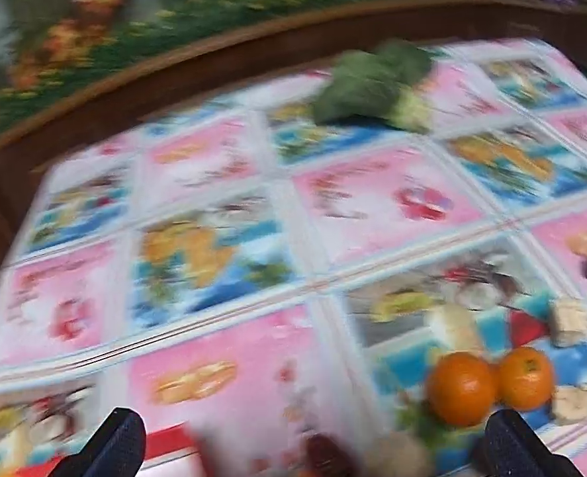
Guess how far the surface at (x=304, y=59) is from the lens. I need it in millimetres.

About 1173 mm

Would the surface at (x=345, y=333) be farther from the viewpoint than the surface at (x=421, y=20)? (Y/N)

N

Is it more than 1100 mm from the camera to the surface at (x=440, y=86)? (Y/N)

N

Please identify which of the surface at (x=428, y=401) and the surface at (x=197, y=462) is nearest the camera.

The surface at (x=197, y=462)

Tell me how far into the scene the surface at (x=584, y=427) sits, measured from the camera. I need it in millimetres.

About 149 mm

